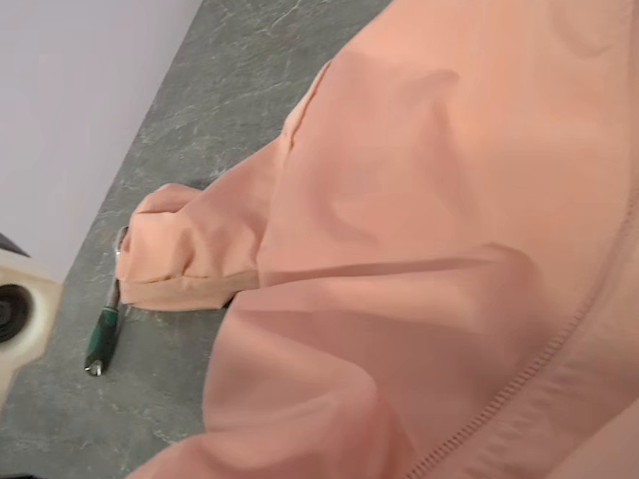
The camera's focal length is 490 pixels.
Operator: Which of the zipper seen at (577, 329) and the jacket seen at (446, 238) is the camera farther from?
A. the zipper
B. the jacket
Robot: B
Operator: checking depth order, the spot at (542, 276) or the spot at (468, 17) nearer the camera?
A. the spot at (468, 17)
B. the spot at (542, 276)
Robot: B
Operator: Work out how far the spot at (494, 256) is from the camera's viewpoint.
A. 27.0 centimeters
B. 72.5 centimeters
C. 44.2 centimeters
Robot: A
Operator: the depth at the spot at (255, 337)?
A. 15.5 centimeters
B. 27.2 centimeters
Robot: B
Operator: Quick one: depth of the spot at (148, 242)?
A. 37.7 centimeters
B. 21.0 centimeters
Robot: A
